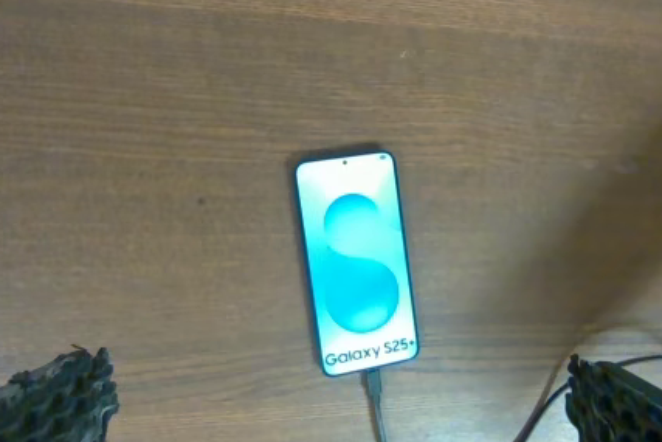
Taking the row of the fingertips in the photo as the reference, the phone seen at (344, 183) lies above it.
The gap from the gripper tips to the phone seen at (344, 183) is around 27 centimeters.
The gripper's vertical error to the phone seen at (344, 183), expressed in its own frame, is 7 centimeters down.
